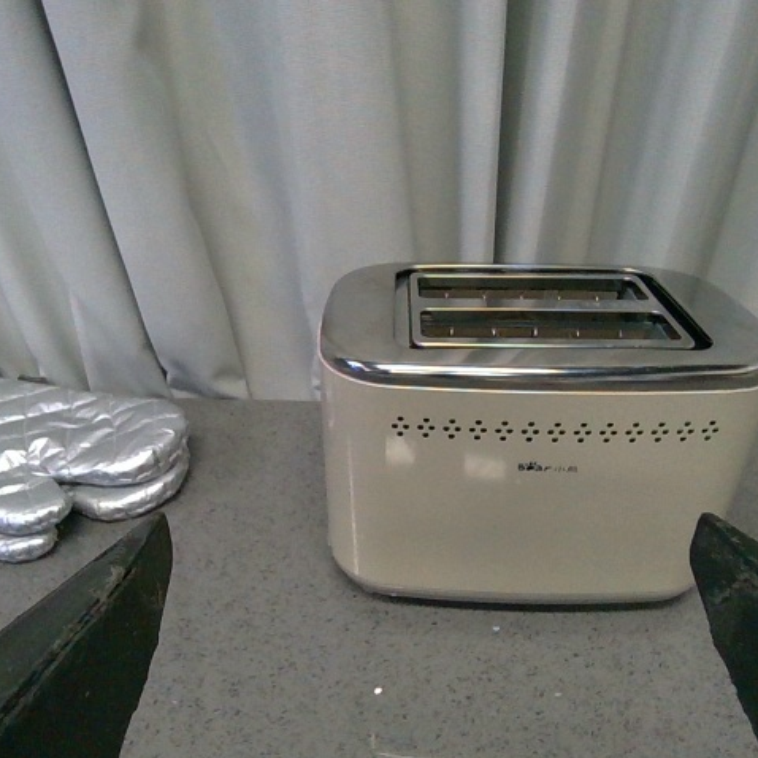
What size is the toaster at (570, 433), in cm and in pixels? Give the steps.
True span ≈ 23.5 cm
Edge pixels: (324, 431), (754, 436)
Span in pixels = √((754 − 324)² + (436 − 431)²) = 430 px
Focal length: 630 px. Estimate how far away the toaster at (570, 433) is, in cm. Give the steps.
Depth = focal length × true span / span in pixels = 630 × 23.5 / 430 = 34.4 cm
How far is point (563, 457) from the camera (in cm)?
33.8
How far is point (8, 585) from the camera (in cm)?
43.2
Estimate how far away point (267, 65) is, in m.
0.48
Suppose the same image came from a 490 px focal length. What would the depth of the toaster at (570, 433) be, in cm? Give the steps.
Depth = focal length × true span / span in pixels = 490 × 23.5 / 430 = 26.8 cm
